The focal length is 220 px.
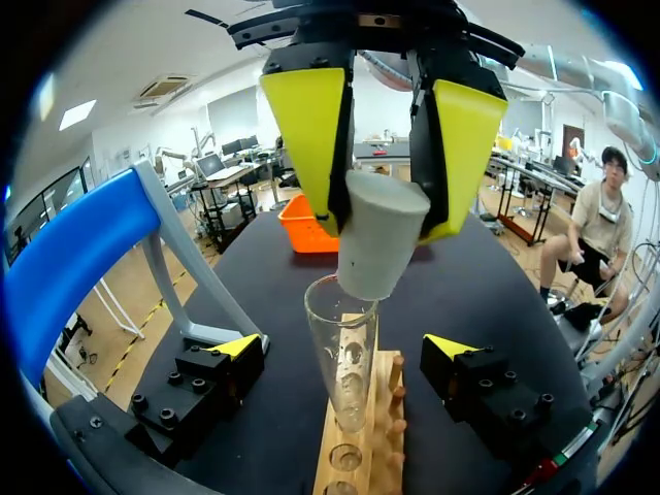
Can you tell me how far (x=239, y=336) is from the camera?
27.6 centimetres

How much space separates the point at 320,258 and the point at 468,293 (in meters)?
0.291

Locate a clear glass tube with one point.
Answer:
(342, 361)

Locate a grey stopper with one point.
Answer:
(381, 242)

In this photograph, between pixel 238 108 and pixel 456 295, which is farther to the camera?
pixel 238 108

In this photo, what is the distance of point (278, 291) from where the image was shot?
372 mm

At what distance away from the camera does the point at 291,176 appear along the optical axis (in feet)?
6.987

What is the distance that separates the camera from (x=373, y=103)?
3.954m

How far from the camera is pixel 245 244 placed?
52.2cm

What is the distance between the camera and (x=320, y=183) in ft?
0.217

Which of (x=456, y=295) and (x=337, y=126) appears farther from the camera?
(x=456, y=295)

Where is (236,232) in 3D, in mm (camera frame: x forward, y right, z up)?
(2312, -1193, 296)

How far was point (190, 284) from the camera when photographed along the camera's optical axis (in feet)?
5.483

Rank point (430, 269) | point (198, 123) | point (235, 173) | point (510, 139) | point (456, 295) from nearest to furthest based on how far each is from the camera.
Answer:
point (456, 295) → point (430, 269) → point (235, 173) → point (510, 139) → point (198, 123)

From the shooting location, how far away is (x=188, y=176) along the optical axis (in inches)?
102.88

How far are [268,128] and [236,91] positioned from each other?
58.94 inches

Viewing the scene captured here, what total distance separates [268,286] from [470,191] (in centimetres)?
37.4

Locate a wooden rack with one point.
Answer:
(391, 434)

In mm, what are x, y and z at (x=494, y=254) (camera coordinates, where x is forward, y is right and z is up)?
(405, 347, 9)

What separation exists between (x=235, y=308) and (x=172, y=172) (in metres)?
5.192
